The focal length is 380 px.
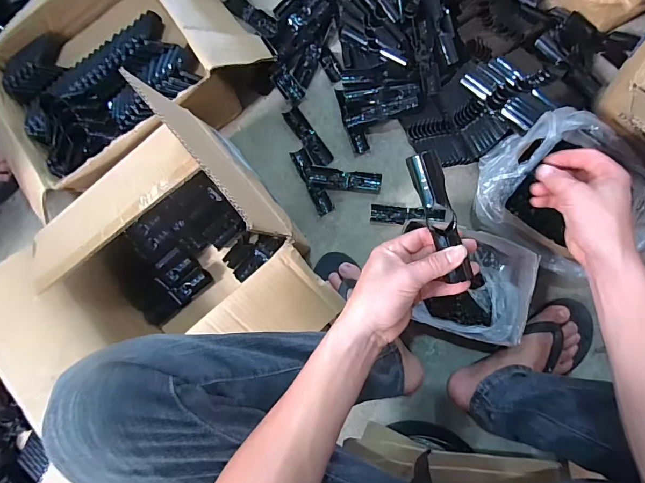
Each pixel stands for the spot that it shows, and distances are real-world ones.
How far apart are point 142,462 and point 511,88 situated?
64.0 cm

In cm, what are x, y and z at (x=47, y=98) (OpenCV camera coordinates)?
(-44.8, -23.7, 68.9)

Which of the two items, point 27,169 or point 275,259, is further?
point 27,169

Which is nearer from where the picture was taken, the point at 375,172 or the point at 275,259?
the point at 275,259

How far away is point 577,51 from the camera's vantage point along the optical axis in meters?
0.61

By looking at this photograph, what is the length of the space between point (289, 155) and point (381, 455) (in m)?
0.52

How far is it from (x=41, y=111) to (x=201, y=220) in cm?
30.3

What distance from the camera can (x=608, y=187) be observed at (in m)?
0.35

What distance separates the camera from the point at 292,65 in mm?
720

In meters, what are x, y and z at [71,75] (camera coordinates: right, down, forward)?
(-0.415, -0.280, 0.694)

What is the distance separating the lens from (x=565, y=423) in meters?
0.42

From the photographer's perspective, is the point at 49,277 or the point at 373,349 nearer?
the point at 373,349

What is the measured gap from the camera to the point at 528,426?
0.46m

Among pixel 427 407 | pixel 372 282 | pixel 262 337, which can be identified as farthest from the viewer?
pixel 427 407

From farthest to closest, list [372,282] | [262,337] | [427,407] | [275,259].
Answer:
[427,407], [275,259], [262,337], [372,282]

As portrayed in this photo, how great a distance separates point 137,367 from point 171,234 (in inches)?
16.50

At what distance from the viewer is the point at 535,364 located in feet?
1.77

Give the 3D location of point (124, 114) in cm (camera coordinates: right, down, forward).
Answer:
(-32.5, -21.4, 68.1)

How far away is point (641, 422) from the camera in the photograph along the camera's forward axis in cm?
29.6

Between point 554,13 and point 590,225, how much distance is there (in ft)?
1.61

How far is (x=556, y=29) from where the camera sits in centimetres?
62.2

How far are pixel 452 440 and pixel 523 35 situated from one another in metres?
0.68

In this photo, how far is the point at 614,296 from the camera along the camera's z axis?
32.8 centimetres
